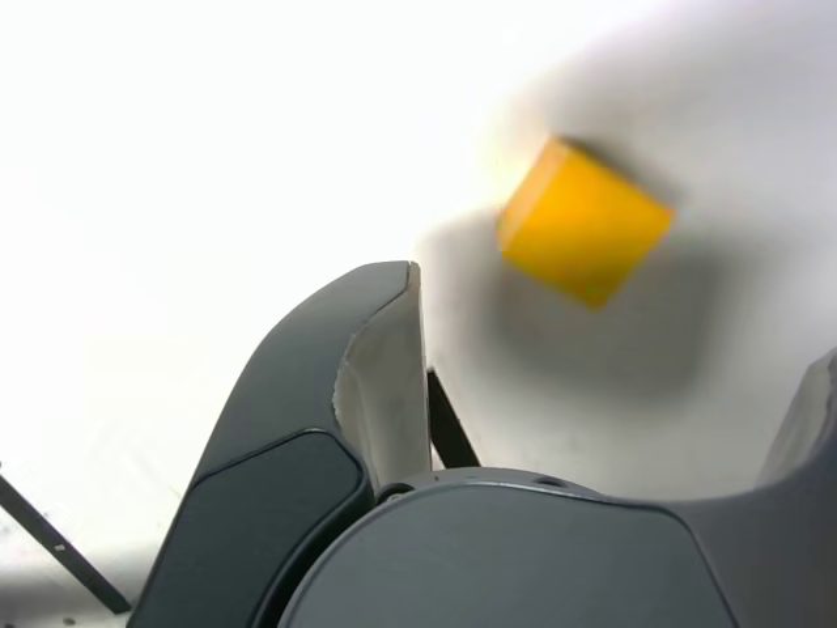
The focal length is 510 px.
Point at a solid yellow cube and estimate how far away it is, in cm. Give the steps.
Position in the image: (577, 228)
Opposite edges: (546, 281), (615, 174)
Apparent size = sqrt((615 - 546)**2 + (281 - 174)**2) = 127 px
True size ~ 3.9 cm
Depth = focal length * true size / apparent size = 510 * 3.9 / 127 = 15.7 cm
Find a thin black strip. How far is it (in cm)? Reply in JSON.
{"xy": [114, 601], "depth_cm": 34.5}
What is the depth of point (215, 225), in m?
0.217
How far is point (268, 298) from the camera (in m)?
0.230
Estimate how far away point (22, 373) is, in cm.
26.3
